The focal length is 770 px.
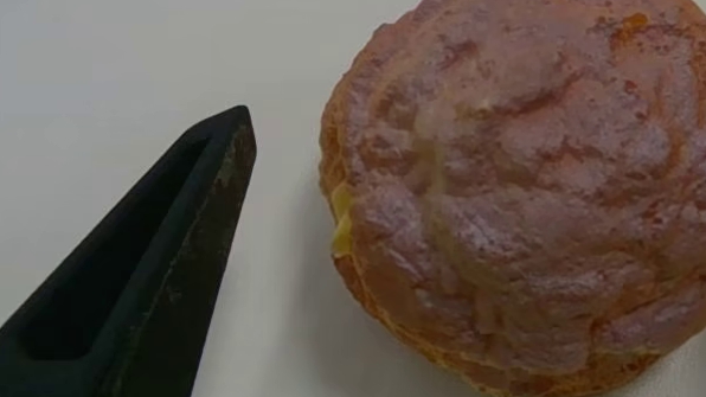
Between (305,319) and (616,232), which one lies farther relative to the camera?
(305,319)

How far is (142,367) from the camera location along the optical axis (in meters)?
0.086

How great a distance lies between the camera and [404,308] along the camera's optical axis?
4.52 inches

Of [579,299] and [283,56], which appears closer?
[579,299]

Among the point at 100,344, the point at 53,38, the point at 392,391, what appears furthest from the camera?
the point at 53,38

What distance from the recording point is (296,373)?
15.8 centimetres

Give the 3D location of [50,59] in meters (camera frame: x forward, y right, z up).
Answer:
(0.222, -0.082, 0.038)

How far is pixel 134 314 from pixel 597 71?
0.065 m

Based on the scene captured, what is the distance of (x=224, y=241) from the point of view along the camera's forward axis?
0.115 metres

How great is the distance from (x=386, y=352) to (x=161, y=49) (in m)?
0.108

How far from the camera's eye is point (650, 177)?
9.7 centimetres

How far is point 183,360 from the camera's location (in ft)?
0.321

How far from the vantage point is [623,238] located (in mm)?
99

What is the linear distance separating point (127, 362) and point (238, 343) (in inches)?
3.29

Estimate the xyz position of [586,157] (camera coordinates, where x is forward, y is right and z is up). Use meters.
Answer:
(0.098, 0.031, 0.005)

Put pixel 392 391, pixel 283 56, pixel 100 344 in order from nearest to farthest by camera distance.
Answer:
pixel 100 344 < pixel 392 391 < pixel 283 56

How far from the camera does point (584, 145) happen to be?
0.097 meters

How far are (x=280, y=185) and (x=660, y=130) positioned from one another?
102 mm

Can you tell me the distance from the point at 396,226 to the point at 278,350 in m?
0.061

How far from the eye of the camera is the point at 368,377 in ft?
0.504

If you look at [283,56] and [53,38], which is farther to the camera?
[53,38]

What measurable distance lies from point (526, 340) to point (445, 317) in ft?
0.040

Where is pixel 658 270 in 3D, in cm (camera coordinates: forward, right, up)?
(10.4, 4.3, -1.0)
